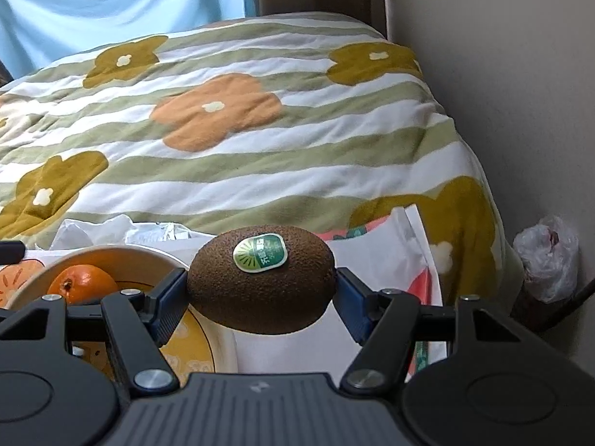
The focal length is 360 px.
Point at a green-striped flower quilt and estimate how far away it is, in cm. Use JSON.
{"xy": [205, 134], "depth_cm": 70.9}
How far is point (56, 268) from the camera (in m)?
0.253
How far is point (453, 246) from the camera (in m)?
0.440
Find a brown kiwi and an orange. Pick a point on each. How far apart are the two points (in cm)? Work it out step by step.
Brown kiwi: at (261, 284), depth ~ 11.7 cm
Orange: at (84, 284), depth ~ 22.3 cm
Offset in the image plane ~ 12.5 cm
Depth offset = 22.3 - 11.7 = 10.6 cm
Total distance = sqrt(offset in the image plane**2 + depth offset**2) = sqrt(12.5**2 + 10.6**2) = 16.4 cm
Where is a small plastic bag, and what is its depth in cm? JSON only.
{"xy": [549, 255], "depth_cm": 48.7}
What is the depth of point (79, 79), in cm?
102.4
